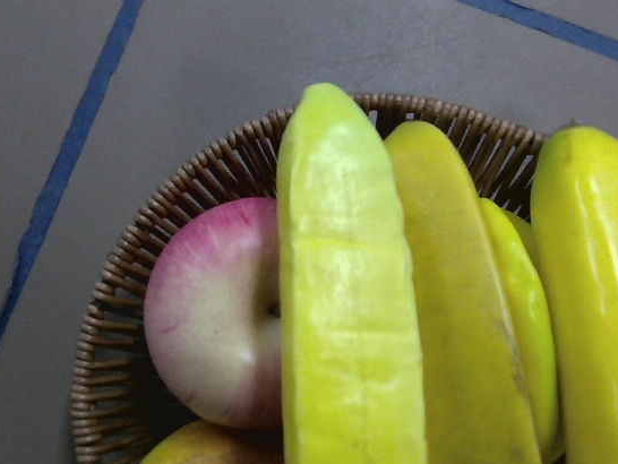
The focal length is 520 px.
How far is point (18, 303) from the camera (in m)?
0.236
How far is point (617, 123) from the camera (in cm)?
25.2
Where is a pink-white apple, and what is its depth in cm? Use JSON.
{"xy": [212, 294], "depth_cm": 15.8}
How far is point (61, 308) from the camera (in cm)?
23.6
